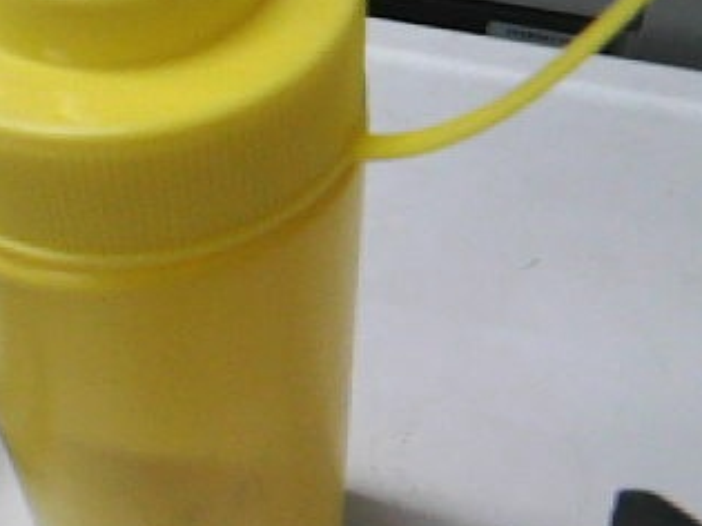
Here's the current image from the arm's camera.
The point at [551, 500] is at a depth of 27.0 centimeters.
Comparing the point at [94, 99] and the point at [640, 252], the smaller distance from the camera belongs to the point at [94, 99].
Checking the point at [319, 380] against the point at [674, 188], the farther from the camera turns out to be the point at [674, 188].
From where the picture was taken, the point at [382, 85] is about 37.5 centimeters away.
